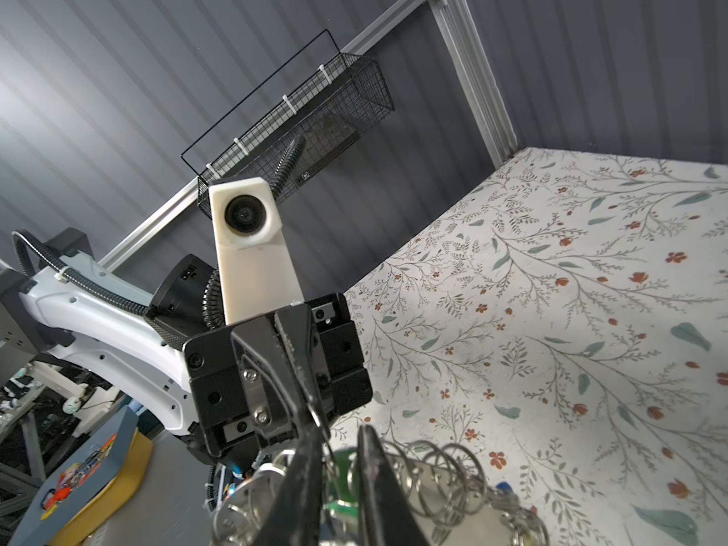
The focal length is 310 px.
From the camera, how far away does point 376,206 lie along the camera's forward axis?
2.469ft

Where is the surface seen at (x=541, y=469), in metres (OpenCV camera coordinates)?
(0.166, 0.173, 0.307)

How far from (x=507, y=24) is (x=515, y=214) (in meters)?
0.328

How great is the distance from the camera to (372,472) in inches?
2.94

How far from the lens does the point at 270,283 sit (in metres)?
0.179

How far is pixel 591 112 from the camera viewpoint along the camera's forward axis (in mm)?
550

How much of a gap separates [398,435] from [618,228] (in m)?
0.394

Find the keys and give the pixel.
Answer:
(340, 508)

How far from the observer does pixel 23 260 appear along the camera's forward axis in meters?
0.325

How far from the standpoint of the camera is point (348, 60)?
1.975ft

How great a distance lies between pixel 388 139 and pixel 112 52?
0.544 meters

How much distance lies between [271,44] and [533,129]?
22.44 inches

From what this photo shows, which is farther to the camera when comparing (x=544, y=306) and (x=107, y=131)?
(x=107, y=131)

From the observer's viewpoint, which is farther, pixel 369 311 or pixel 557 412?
pixel 369 311

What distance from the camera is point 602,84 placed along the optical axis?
0.503 m

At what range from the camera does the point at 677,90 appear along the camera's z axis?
1.416 ft

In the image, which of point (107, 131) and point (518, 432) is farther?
point (107, 131)

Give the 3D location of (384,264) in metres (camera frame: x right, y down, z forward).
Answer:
(0.043, -0.019, 0.720)
